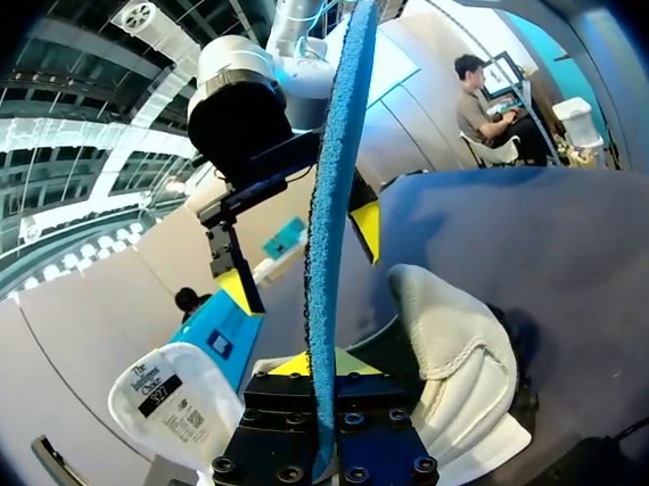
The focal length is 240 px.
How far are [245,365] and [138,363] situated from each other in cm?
38.3

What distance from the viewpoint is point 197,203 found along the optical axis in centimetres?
249.5

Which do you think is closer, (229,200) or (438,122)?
(229,200)

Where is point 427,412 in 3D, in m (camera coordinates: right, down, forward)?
(0.037, 0.060, 0.064)

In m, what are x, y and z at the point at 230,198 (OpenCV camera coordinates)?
(-0.077, -0.037, 0.186)

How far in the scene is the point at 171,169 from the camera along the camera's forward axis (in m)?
5.465

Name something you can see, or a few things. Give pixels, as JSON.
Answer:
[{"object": "blue-edged insole", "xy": [334, 206]}]

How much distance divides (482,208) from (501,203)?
3.5 cm

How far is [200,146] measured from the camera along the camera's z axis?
14.3 centimetres

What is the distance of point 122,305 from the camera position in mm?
1473

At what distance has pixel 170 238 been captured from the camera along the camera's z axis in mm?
2252

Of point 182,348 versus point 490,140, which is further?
point 490,140

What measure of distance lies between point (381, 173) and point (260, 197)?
2047 mm

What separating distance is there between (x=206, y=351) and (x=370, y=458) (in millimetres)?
426

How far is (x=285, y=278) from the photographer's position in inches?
34.18

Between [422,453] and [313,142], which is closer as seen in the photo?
[422,453]

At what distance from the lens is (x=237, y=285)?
15.5 centimetres

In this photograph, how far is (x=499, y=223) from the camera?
0.248m
